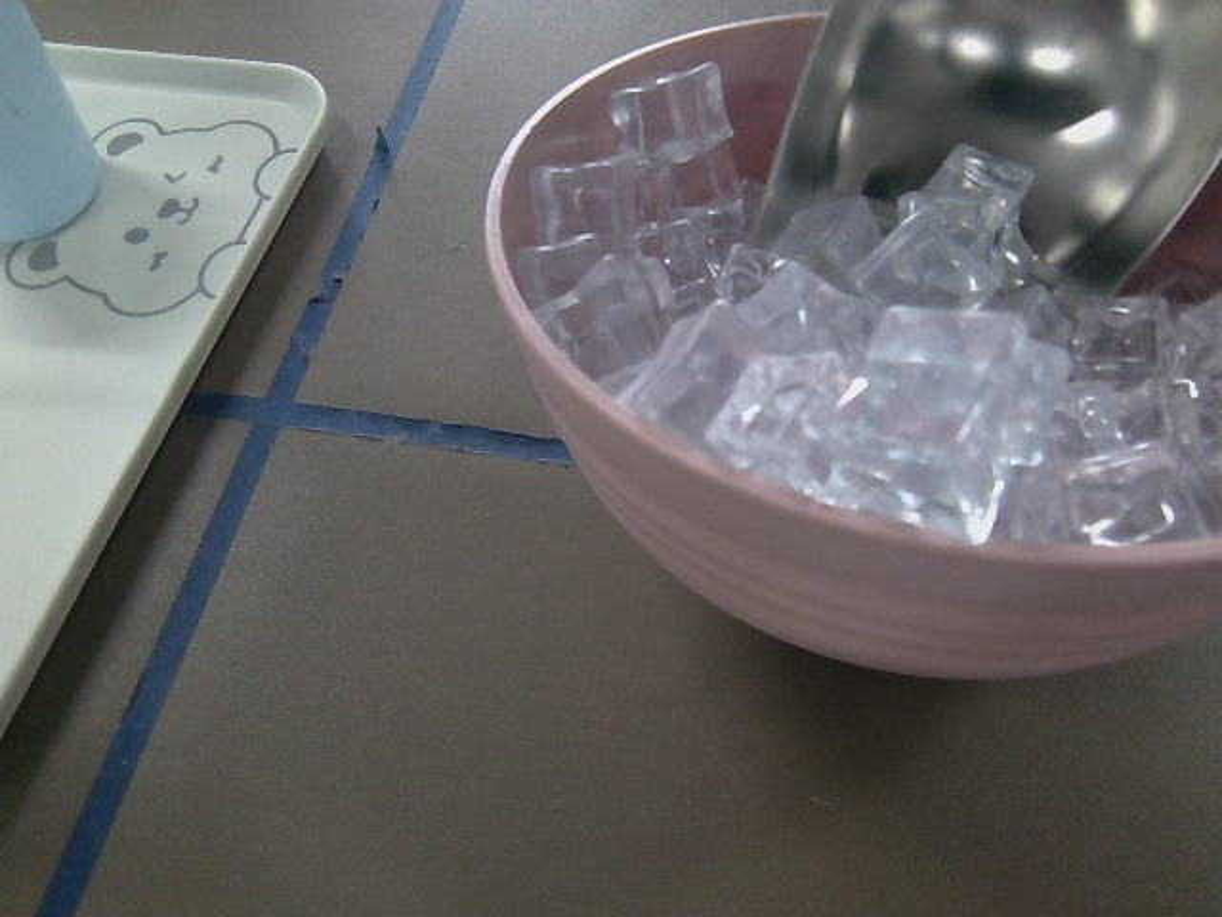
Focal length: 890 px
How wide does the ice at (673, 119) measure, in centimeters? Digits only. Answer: 2.1
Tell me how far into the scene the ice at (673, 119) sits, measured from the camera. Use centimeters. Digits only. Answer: 22.8
